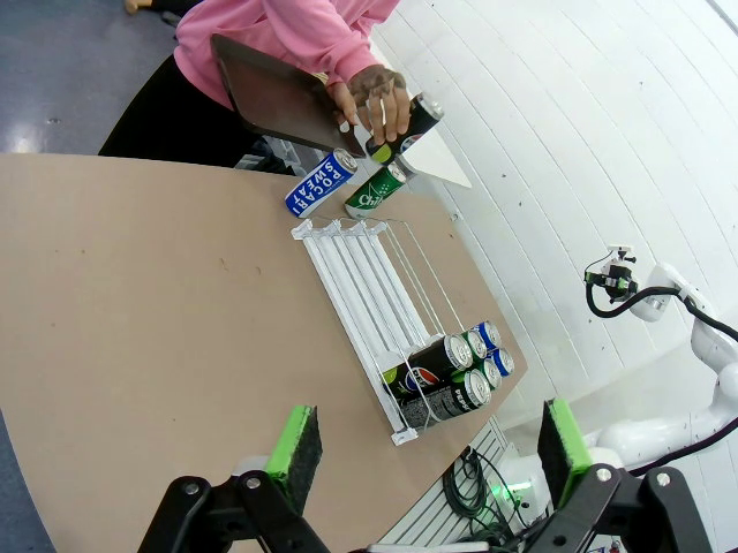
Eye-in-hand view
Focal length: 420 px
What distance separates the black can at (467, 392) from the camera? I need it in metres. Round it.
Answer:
0.54 metres from the camera.
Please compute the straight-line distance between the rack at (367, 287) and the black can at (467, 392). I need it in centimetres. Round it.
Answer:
About 27 centimetres, straight-line.
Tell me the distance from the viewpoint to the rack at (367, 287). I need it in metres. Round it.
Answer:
I'd estimate 0.74 metres.
